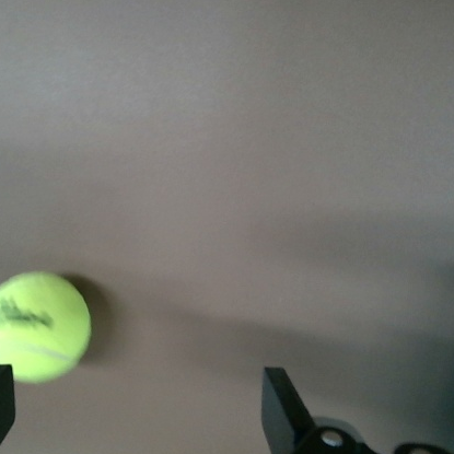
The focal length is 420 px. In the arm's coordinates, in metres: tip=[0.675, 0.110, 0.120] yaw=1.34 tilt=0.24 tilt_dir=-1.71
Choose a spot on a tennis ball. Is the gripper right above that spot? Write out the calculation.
Tennis ball: pixel (34, 322)
Spot straight below the gripper: (195, 288)
Gap right in the image ≈ -0.083 m
Gap up in the image ≈ -0.007 m
Image right, in the arm's axes = (cos(yaw), sin(yaw)) = (cos(1.34), sin(1.34)) = (0.229, 0.973)
Image up, in the arm's axes = (-sin(yaw), cos(yaw)) = (-0.973, 0.229)
Move = gap right × image right + gap up × image up = -0.083 × (0.229, 0.973) + (-0.007) × (-0.973, 0.229) = (-0.012, -0.082) m
Target = tip + move = (0.675, 0.110) + (-0.012, -0.082) = (0.663, 0.028) m
Distance to move = √((-0.012)² + (-0.082)²) = 0.083 m
Lined up (within 0.02 m)? 0.083 ≥ 0.02, so no
